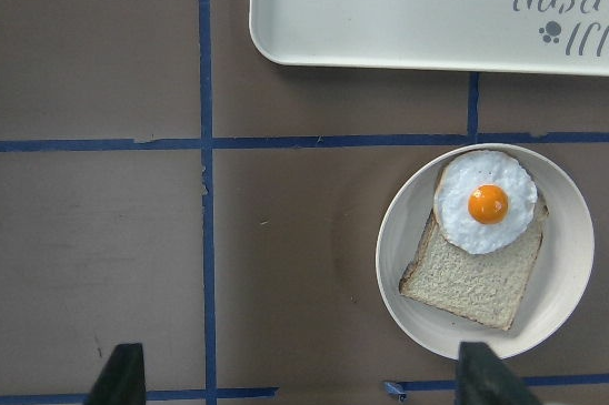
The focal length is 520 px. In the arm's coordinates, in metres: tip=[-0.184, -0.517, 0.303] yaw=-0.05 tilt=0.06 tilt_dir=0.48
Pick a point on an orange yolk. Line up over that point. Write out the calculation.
Orange yolk: at (489, 200)
Spot straight below the gripper: (255, 207)
Gap right in the image ≈ 0.198 m
Gap up in the image ≈ 0.007 m
Image right, in the arm's axes = (cos(yaw), sin(yaw)) = (cos(-0.05), sin(-0.05)) = (0.999, -0.050)
Image up, in the arm's axes = (-sin(yaw), cos(yaw)) = (0.050, 0.999)
Move = gap right · image right + gap up · image up = 0.198 · (0.999, -0.050) + 0.007 · (0.050, 0.999) = (0.198, -0.003) m
Target = tip + move = (-0.184, -0.517) + (0.198, -0.003) = (0.014, -0.520) m
Length of the move = √(0.198² + (-0.003)²) = 0.198 m
Already lined up (within 0.02 m)? 0.198 ≥ 0.02, so no
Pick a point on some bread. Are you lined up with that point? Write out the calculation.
Bread: at (479, 289)
Spot straight below the gripper: (255, 207)
Gap right in the image ≈ 0.201 m
Gap up in the image ≈ -0.077 m
Image right, in the arm's axes = (cos(yaw), sin(yaw)) = (cos(-0.05), sin(-0.05)) = (0.999, -0.050)
Image up, in the arm's axes = (-sin(yaw), cos(yaw)) = (0.050, 0.999)
Move = gap right · image right + gap up · image up = 0.201 · (0.999, -0.050) + (-0.077) · (0.050, 0.999) = (0.197, -0.087) m
Target = tip + move = (-0.184, -0.517) + (0.197, -0.087) = (0.013, -0.604) m
Length of the move = √(0.197² + (-0.087)²) = 0.215 m
Lined up (within 0.02 m)? 0.215 ≥ 0.02, so no
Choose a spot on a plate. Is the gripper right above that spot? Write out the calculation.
Plate: at (558, 281)
Spot straight below the gripper: (255, 207)
Gap right in the image ≈ 0.277 m
Gap up in the image ≈ -0.074 m
Image right, in the arm's axes = (cos(yaw), sin(yaw)) = (cos(-0.05), sin(-0.05)) = (0.999, -0.050)
Image up, in the arm's axes = (-sin(yaw), cos(yaw)) = (0.050, 0.999)
Move = gap right · image right + gap up · image up = 0.277 · (0.999, -0.050) + (-0.074) · (0.050, 0.999) = (0.273, -0.088) m
Target = tip + move = (-0.184, -0.517) + (0.273, -0.088) = (0.089, -0.605) m
Length of the move = √(0.273² + (-0.088)²) = 0.287 m
Lined up (within 0.02 m)? 0.287 ≥ 0.02, so no
